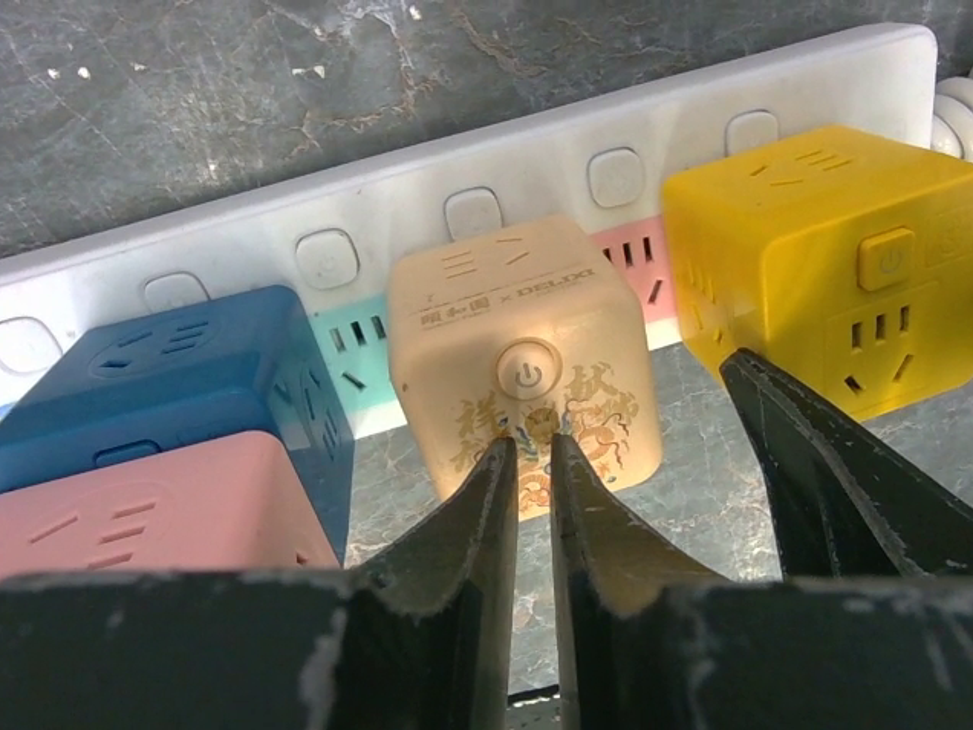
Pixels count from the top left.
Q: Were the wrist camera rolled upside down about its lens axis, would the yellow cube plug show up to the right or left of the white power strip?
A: Left.
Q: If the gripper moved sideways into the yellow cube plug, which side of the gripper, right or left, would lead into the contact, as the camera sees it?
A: Right.
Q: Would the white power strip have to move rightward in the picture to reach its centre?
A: Yes.
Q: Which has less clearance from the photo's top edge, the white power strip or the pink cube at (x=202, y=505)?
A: The white power strip.
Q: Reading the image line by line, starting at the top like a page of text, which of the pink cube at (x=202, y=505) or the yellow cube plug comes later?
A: The pink cube.
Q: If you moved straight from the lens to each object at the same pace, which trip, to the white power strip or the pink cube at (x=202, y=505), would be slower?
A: The white power strip.
